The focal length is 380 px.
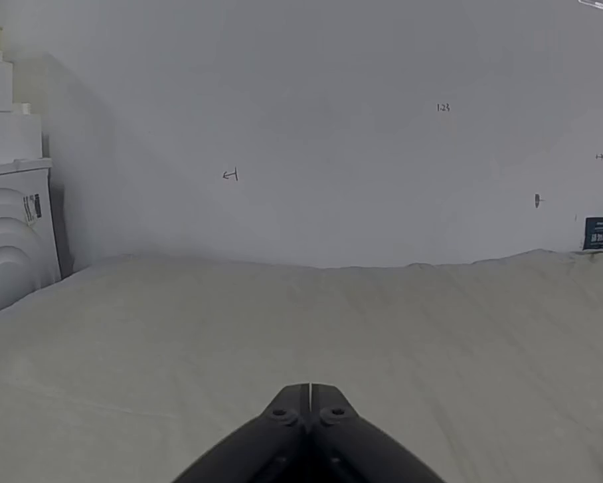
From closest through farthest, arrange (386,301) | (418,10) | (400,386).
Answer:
(400,386), (386,301), (418,10)

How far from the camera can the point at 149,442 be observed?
0.373 m

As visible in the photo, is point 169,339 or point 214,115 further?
point 214,115

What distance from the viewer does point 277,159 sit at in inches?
42.73

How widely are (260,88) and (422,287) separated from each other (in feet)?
2.341

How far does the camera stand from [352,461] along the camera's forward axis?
0.074 metres

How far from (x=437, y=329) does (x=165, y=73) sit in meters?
1.033

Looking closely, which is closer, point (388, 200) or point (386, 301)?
point (386, 301)

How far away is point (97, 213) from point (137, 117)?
35.1 centimetres

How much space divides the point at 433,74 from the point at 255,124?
0.555 metres

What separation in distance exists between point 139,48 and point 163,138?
0.312 m

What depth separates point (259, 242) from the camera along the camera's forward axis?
1.144m

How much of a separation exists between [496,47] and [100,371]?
1297 mm

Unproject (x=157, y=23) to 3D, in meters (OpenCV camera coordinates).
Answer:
(-0.459, -0.682, 1.005)

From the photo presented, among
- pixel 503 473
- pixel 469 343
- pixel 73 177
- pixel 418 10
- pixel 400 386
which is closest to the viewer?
pixel 503 473

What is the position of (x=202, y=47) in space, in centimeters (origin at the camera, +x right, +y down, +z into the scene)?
(-30.2, -58.4, 101.9)

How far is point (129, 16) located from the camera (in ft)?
3.285

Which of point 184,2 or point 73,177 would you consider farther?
point 73,177

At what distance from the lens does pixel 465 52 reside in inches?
38.56

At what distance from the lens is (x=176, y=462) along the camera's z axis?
348 mm

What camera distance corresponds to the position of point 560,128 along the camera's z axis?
39.76 inches

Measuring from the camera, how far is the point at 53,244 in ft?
3.450

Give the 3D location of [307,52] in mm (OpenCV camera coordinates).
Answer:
(17, -549, 1009)
